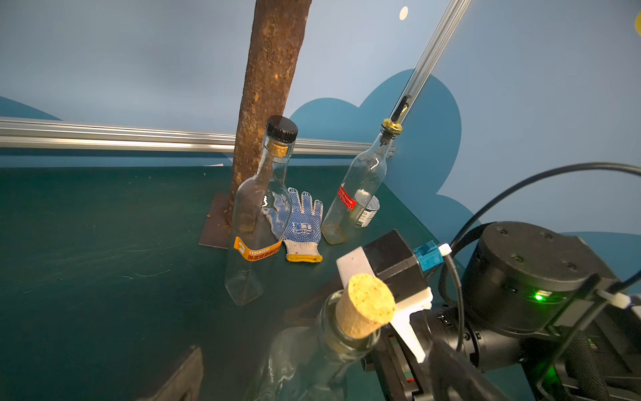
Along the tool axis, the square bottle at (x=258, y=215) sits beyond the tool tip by 15.4 cm.
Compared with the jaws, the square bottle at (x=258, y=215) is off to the left.
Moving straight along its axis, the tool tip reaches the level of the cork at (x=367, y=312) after 1.8 cm.
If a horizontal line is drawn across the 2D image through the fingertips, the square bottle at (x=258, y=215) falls above it.
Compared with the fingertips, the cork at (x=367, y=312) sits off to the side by 2.6 cm to the right.
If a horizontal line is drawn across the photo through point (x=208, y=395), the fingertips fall above it.
